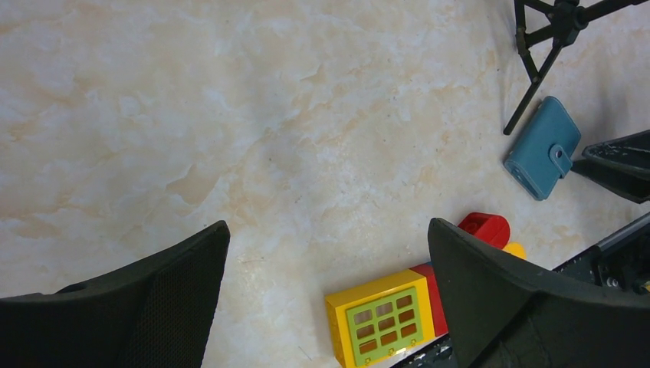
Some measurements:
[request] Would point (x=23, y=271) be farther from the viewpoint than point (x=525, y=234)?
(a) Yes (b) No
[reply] (b) No
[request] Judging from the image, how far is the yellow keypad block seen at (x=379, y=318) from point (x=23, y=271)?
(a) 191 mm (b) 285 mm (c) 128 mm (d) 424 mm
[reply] (b) 285 mm
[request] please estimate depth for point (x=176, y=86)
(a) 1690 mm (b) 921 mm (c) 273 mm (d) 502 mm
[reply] (c) 273 mm
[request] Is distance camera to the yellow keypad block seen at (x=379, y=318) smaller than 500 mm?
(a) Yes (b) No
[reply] (a) Yes
